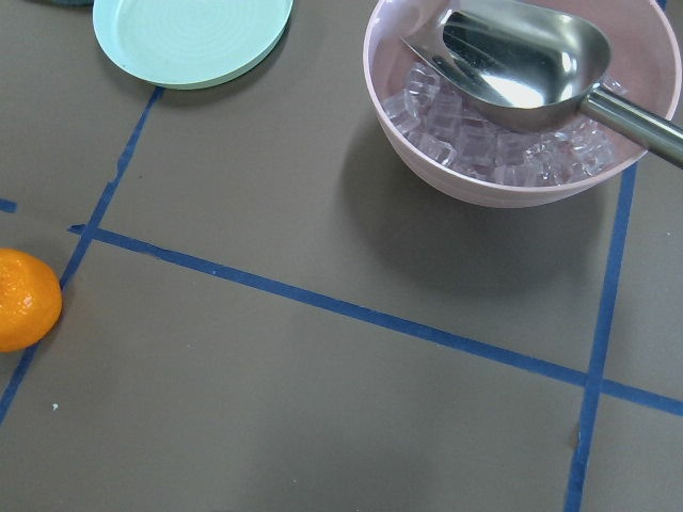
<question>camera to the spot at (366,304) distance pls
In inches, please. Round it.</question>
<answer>around 15 in</answer>
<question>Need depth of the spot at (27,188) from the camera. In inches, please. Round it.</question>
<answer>around 17 in</answer>
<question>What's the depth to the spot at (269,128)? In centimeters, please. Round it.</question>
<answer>around 42 cm</answer>
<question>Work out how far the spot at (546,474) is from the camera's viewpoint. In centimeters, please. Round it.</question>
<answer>around 33 cm</answer>
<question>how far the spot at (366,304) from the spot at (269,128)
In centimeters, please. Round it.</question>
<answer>around 17 cm</answer>
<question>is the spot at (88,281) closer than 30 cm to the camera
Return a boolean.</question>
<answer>false</answer>
